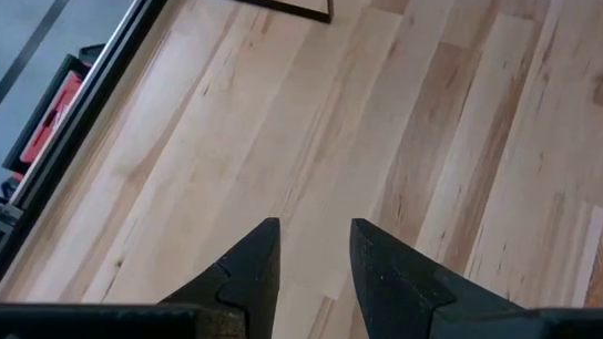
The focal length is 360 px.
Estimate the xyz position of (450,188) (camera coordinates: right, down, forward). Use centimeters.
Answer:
(13.5, 1.8, 33.0)

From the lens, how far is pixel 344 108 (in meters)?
0.366

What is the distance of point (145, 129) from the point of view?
15.23 inches

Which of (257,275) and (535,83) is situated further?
(535,83)

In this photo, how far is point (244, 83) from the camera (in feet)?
1.276

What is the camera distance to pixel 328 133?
14.17 inches

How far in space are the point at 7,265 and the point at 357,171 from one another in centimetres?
37.2

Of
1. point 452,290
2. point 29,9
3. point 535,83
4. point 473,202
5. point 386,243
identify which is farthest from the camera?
point 29,9

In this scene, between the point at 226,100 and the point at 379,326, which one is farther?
the point at 226,100

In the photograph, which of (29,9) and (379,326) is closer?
(379,326)

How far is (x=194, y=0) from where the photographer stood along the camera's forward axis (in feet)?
1.419

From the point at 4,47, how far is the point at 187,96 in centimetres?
188.1

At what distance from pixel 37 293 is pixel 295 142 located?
0.301 metres

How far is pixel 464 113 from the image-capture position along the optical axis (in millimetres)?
349

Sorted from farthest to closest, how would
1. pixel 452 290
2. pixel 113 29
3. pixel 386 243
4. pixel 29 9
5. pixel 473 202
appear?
pixel 29 9 > pixel 113 29 > pixel 473 202 > pixel 386 243 > pixel 452 290

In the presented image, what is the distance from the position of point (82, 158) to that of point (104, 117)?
5.2 centimetres

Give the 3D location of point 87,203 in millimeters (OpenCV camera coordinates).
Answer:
(-228, 36, 369)

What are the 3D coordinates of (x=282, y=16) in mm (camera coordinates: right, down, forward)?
(-22, -175, 410)

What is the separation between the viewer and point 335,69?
0.381 meters

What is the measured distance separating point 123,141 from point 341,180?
241 mm

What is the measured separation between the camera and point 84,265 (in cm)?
34.9

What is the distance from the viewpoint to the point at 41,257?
35.7 centimetres

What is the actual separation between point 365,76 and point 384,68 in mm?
21
